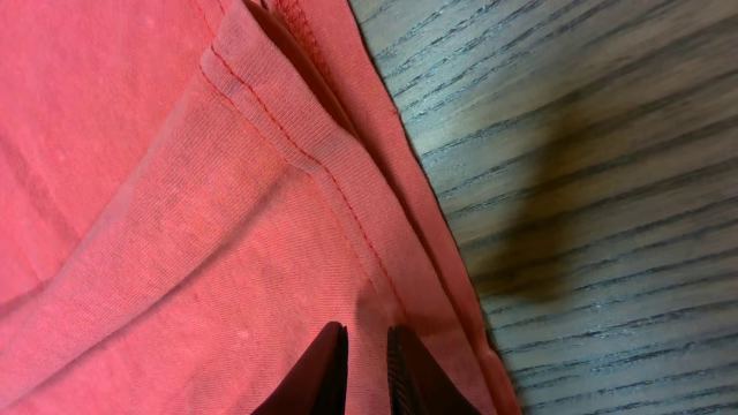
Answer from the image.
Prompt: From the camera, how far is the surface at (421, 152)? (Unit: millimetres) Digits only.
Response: 98

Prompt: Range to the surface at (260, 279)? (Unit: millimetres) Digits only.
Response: 118

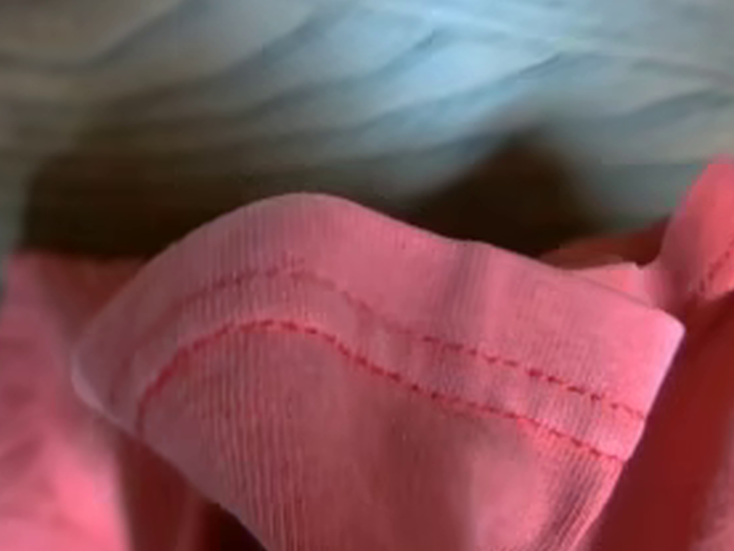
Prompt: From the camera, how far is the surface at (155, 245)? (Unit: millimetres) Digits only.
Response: 234

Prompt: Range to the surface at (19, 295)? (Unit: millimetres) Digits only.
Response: 231

